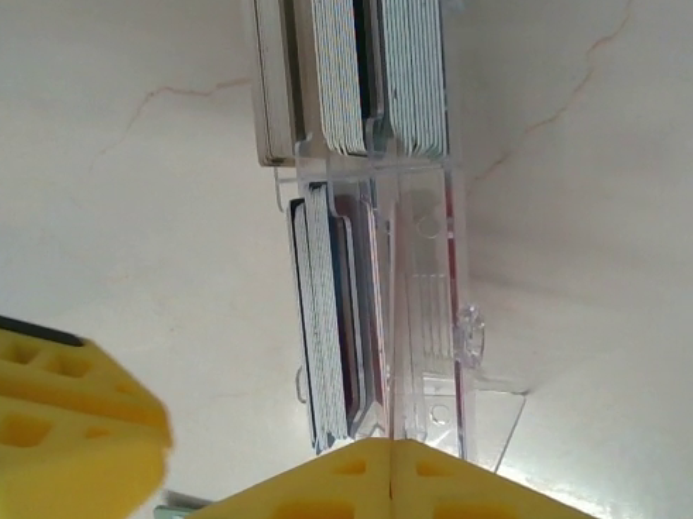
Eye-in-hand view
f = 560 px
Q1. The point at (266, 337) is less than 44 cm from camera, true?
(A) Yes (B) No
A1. A

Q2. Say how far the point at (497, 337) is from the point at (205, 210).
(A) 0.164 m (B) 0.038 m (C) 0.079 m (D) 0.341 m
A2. A

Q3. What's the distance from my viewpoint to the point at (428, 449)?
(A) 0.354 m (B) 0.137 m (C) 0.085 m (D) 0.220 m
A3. C

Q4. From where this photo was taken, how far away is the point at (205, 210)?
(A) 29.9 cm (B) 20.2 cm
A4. A

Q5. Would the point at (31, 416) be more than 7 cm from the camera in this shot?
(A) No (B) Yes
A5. B

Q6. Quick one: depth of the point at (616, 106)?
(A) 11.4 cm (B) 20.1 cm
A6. B

